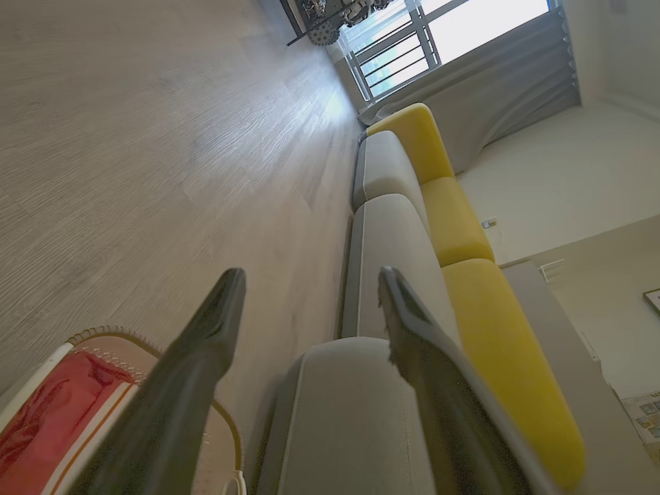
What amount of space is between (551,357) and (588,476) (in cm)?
52.6

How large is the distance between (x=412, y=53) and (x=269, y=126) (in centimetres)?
281.2

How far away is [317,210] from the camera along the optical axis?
151.4cm

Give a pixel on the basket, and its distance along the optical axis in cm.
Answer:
(108,337), 37.8 cm

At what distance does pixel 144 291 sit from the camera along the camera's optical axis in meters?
0.593

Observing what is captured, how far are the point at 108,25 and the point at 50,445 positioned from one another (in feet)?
2.819

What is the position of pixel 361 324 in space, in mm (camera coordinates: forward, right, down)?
(1152, 106, 259)

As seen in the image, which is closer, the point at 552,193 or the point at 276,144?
the point at 276,144

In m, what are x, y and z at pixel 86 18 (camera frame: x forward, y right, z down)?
(0.676, -0.530, -0.501)

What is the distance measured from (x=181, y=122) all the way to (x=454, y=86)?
3.275m

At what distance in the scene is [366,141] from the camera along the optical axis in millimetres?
2728

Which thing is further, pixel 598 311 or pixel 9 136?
pixel 598 311

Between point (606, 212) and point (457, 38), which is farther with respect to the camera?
point (457, 38)

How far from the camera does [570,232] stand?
221.0cm

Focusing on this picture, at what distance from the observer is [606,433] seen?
1285 mm

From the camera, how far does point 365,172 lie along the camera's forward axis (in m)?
2.173

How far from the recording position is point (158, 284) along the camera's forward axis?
2.051 ft

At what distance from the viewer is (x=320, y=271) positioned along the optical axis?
1.308 meters
